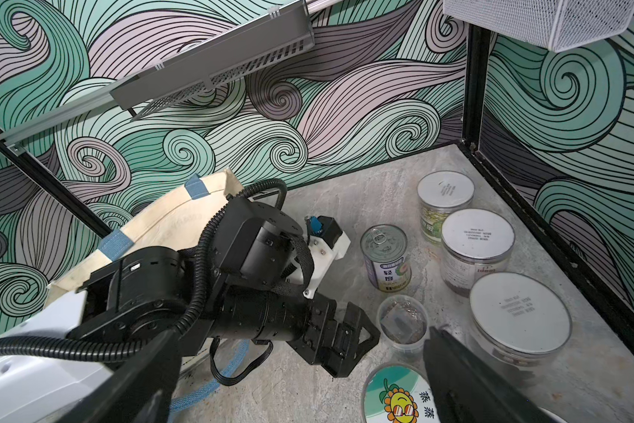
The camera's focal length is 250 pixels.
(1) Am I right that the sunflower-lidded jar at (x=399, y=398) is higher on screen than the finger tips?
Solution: No.
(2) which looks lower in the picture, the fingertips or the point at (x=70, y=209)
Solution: The fingertips.
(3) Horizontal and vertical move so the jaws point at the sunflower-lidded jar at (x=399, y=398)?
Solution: 109 mm right; 216 mm down.
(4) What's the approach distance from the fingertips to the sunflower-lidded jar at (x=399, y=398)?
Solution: Roughly 95 mm.
